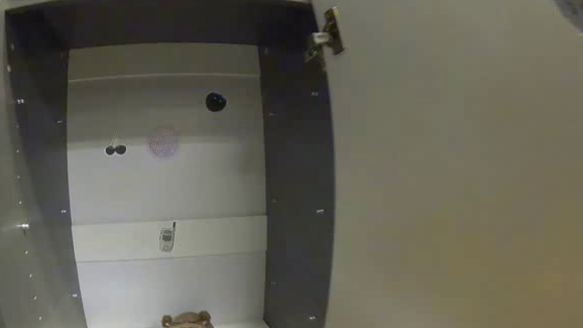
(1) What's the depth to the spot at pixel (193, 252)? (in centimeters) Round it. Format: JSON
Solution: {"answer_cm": 57}
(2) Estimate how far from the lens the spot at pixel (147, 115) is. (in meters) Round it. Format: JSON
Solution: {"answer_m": 0.56}
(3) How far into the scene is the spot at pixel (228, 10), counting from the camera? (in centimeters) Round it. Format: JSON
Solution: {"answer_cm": 41}
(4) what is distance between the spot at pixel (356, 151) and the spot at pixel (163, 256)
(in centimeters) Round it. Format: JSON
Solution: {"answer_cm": 42}
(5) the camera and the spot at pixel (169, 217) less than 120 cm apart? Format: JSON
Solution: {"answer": true}
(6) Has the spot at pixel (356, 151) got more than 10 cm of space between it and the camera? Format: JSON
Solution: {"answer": true}
